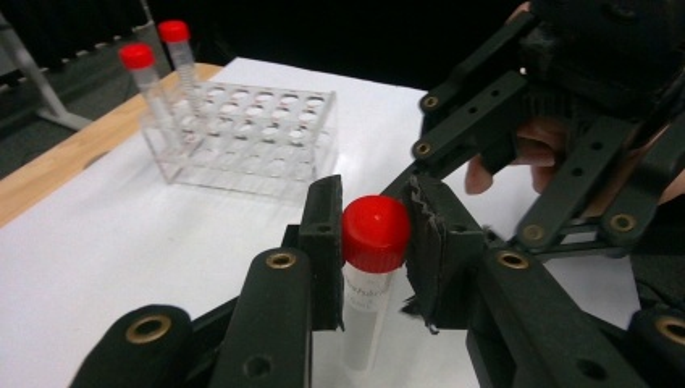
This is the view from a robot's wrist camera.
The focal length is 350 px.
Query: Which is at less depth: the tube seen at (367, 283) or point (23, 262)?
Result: Going with the tube seen at (367, 283).
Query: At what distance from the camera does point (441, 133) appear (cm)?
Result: 14.5 centimeters or so.
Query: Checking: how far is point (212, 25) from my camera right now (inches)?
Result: Depth: 52.0 inches.
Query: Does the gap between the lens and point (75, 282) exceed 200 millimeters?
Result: yes
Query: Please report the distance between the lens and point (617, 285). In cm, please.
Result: I'd estimate 25.7 centimeters.
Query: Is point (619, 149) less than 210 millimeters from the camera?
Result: yes
